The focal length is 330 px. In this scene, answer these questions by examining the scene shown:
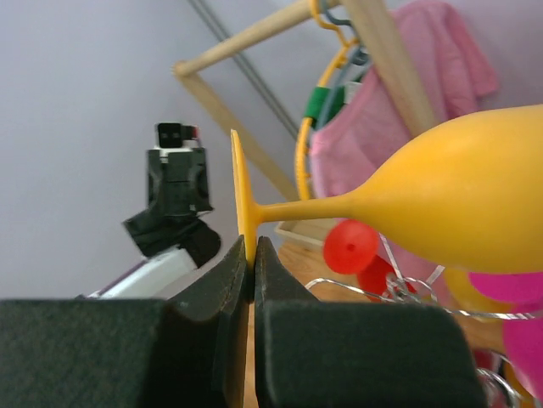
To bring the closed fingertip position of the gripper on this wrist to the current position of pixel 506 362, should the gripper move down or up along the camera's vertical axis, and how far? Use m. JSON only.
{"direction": "down", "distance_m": 0.233}

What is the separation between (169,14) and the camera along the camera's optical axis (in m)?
0.824

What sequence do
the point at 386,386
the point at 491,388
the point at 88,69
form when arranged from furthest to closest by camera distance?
the point at 88,69 > the point at 491,388 > the point at 386,386

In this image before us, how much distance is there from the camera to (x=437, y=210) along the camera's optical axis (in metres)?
0.128

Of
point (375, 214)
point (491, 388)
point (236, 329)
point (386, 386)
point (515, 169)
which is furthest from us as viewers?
point (491, 388)

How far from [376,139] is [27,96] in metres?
0.711

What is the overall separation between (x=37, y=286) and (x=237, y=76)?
2.428 feet

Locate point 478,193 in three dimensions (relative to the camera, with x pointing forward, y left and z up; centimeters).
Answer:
(12.1, -7.7, 0.3)

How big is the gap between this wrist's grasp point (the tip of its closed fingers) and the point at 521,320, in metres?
0.326

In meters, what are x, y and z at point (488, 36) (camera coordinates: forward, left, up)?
(0.512, -0.344, 0.259)

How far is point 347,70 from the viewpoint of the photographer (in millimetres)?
419

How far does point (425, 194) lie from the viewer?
0.131m

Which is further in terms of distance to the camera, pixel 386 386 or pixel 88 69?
pixel 88 69

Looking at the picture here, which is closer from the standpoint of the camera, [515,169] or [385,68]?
[515,169]

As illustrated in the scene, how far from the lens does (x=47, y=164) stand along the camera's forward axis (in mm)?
727

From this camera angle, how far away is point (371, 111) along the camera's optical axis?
0.440 m

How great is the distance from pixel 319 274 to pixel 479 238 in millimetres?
780

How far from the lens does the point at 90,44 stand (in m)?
0.738

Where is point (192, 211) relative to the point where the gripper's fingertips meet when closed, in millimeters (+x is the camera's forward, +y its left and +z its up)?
(321, 103, 6)

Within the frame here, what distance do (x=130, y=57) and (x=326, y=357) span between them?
35.63 inches

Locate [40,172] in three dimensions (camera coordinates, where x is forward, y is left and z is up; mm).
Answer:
(722, 506, 65)

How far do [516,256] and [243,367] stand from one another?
4.33 inches

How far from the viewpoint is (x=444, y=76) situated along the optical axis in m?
0.548

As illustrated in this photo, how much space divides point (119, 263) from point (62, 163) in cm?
28.1

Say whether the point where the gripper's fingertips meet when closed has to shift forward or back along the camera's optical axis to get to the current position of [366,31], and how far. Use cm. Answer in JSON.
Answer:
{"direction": "forward", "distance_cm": 24.5}

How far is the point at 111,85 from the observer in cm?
77.5
